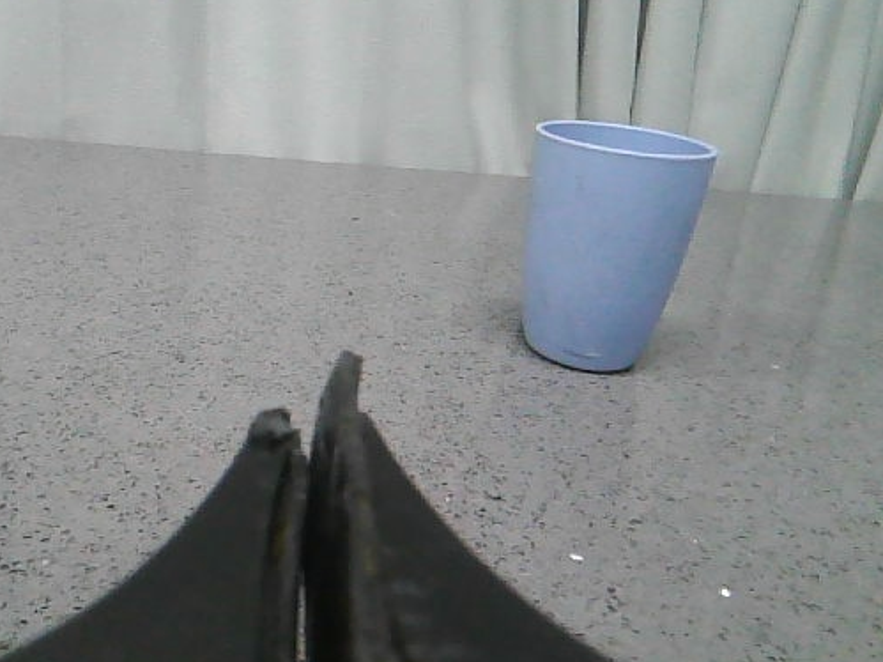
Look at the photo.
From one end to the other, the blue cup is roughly twelve centimetres.
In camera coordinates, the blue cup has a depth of thirty-seven centimetres.
